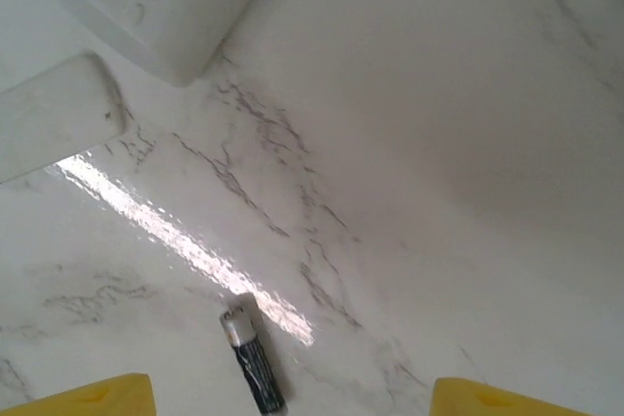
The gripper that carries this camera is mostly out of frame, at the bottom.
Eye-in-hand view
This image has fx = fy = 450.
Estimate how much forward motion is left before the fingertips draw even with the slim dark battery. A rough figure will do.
about 5 cm
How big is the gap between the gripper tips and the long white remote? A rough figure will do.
about 9 cm
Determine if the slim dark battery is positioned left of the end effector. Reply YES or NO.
YES
